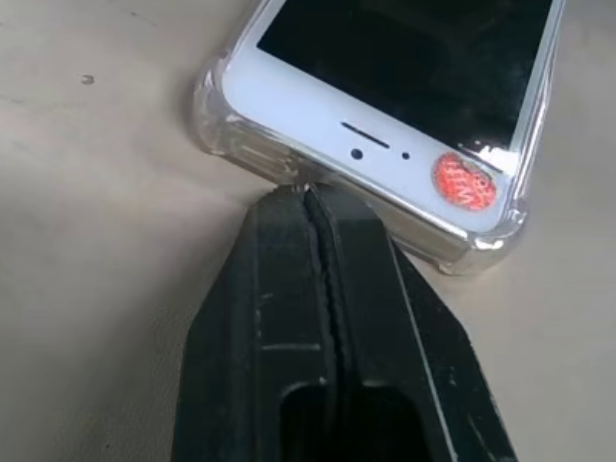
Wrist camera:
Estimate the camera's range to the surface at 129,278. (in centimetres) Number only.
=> 9.3
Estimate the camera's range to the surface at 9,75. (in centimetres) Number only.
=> 9.9
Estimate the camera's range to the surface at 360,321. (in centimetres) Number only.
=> 6.5
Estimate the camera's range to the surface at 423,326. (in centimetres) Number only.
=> 6.6
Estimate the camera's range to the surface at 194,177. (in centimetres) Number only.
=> 10.4
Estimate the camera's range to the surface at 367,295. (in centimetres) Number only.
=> 6.7
